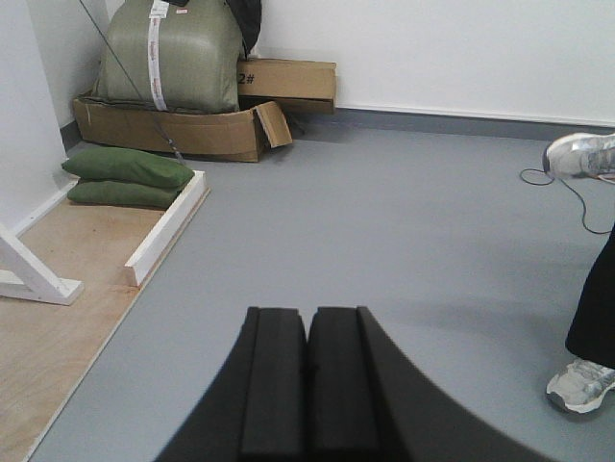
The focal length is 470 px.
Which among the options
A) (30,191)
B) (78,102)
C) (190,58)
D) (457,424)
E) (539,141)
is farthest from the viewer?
(539,141)

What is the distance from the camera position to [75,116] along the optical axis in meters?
2.319

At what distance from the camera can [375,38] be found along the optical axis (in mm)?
2433

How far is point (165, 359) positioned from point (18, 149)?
991 millimetres

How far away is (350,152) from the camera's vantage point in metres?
2.411

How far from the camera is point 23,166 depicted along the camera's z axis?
68.15 inches

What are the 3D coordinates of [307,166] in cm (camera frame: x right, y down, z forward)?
(0.3, -24.2, 227.7)

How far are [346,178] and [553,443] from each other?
134.2 cm

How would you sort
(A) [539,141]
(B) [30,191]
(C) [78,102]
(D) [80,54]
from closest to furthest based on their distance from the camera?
(B) [30,191], (C) [78,102], (D) [80,54], (A) [539,141]

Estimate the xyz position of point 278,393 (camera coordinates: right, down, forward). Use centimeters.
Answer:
(-0.6, 3.6, 9.8)

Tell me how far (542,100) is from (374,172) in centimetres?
100.1

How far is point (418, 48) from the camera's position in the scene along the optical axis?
242.2 cm

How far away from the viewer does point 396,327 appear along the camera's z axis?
1379 mm

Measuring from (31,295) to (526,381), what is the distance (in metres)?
1.399

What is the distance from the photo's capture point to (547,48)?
232.1 centimetres

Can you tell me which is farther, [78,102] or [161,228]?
[78,102]

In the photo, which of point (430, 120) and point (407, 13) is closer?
point (407, 13)

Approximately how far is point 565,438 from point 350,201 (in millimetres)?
1137

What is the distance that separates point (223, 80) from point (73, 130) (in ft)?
2.777

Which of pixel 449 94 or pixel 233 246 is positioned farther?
pixel 449 94

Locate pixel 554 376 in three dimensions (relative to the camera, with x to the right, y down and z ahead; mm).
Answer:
(615, 396, 1191)

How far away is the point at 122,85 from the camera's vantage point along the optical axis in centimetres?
210.7

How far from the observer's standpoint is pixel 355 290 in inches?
59.68
